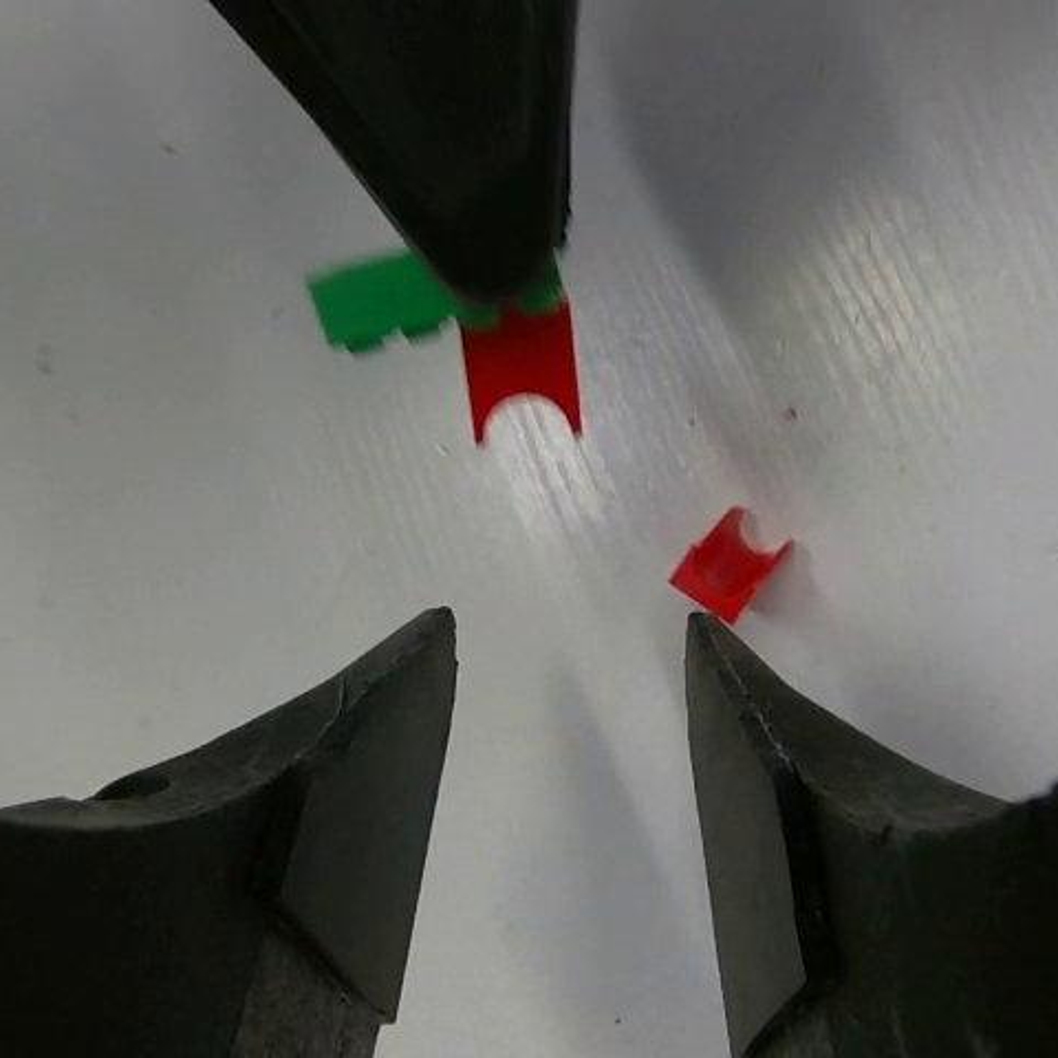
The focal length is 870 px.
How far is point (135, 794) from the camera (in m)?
0.073
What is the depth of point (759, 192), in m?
0.199
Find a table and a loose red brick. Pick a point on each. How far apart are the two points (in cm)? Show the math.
Table: pixel (1021, 331), depth ≈ 18.3 cm
Loose red brick: pixel (730, 560), depth ≈ 19.7 cm
Gap in the image plane ≈ 7.8 cm
Depth gap = 19.7 - 18.3 = 1.4 cm
Distance = sqrt(gap in the image plane^2 + depth gap^2) = sqrt(7.8^2 + 1.4^2) = 7.9 cm
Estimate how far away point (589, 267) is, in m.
0.211
